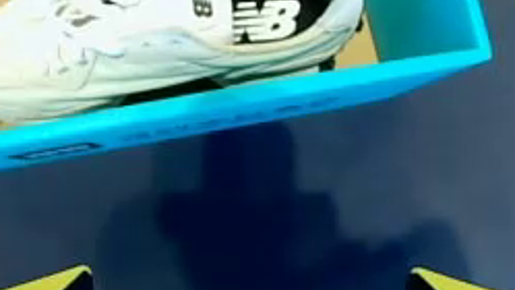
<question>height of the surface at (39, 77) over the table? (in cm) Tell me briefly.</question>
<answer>Its height is 7.6 centimeters.</answer>
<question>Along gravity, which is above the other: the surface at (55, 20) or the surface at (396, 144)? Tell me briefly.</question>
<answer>The surface at (55, 20) is higher.</answer>
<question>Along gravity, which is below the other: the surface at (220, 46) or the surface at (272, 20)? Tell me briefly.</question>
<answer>The surface at (272, 20) is lower.</answer>
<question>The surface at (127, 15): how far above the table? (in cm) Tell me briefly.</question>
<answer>It's 10.0 centimeters up.</answer>
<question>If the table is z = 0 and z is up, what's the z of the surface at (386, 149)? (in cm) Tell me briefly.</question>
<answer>It's 0.0 centimeters up.</answer>
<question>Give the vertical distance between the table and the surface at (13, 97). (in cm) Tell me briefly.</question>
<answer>Its height is 6.7 centimeters.</answer>
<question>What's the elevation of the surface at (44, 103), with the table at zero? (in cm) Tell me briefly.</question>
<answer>Its height is 6.7 centimeters.</answer>
